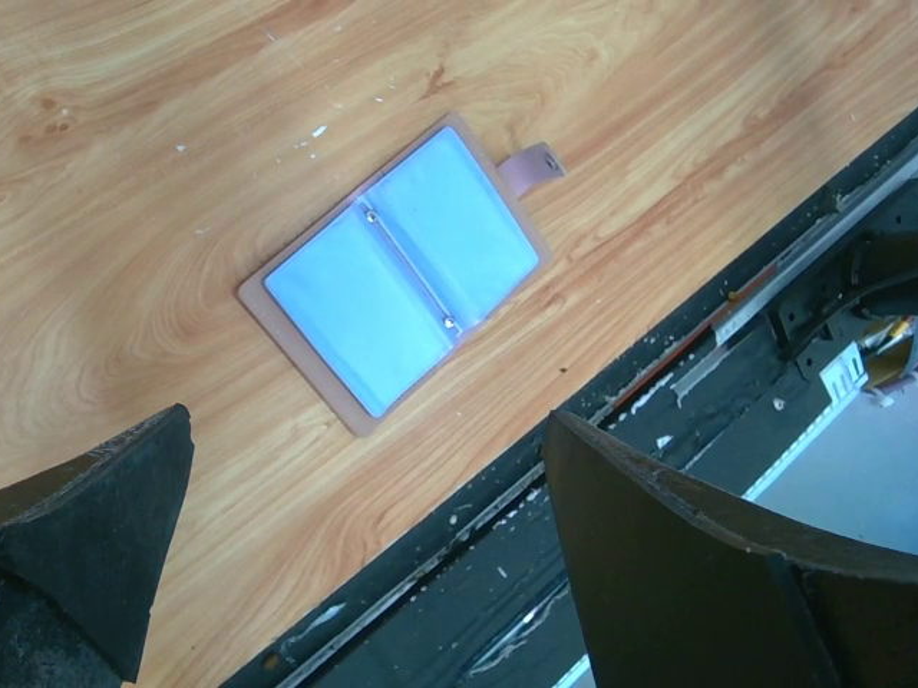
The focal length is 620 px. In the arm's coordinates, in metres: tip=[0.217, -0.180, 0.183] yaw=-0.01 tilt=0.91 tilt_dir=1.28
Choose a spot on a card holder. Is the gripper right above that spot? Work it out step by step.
Card holder: pixel (376, 293)
Spot straight below the gripper: (251, 373)
Error right in the image ≈ 0.064 m
Error up in the image ≈ 0.043 m
Image right, in the arm's axes = (cos(yaw), sin(yaw)) = (cos(-0.01), sin(-0.01)) = (1.000, -0.010)
Image up, in the arm's axes = (-sin(yaw), cos(yaw)) = (0.010, 1.000)
Move = error right × image right + error up × image up = 0.064 × (1.000, -0.010) + 0.043 × (0.010, 1.000) = (0.064, 0.042) m
New position = tip + move = (0.217, -0.180) + (0.064, 0.042) = (0.281, -0.138) m
Length of the move = √(0.064² + 0.042²) = 0.077 m
Lined up (within 0.02 m)? 0.077 ≥ 0.02, so no
